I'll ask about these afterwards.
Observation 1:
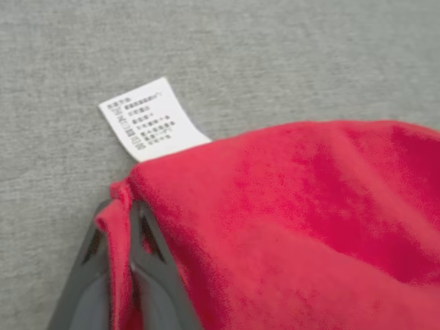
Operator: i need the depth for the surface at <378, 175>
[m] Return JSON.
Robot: {"value_m": 0.131}
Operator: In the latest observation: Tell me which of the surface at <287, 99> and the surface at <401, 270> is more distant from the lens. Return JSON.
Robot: {"value": "surface at <287, 99>"}
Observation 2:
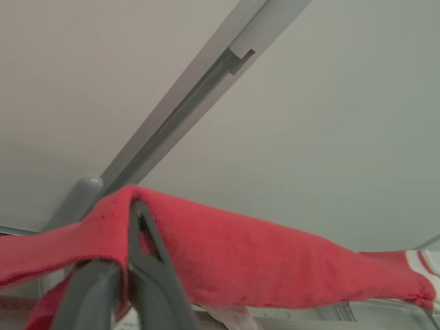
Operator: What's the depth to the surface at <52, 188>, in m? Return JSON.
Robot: {"value_m": 0.442}
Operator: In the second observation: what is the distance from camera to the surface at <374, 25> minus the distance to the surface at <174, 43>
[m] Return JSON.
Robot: {"value_m": 0.109}
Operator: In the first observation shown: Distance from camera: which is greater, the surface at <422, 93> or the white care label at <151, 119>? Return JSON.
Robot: {"value": "surface at <422, 93>"}
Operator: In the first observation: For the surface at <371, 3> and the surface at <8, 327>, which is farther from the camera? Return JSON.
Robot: {"value": "surface at <371, 3>"}
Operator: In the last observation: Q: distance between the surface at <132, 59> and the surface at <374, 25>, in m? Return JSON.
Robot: {"value_m": 0.314}
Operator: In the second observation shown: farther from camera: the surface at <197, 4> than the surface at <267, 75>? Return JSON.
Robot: {"value": false}
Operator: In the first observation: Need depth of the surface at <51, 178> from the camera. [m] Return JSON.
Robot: {"value_m": 0.093}
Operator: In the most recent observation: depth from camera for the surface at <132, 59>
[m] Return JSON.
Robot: {"value_m": 0.371}
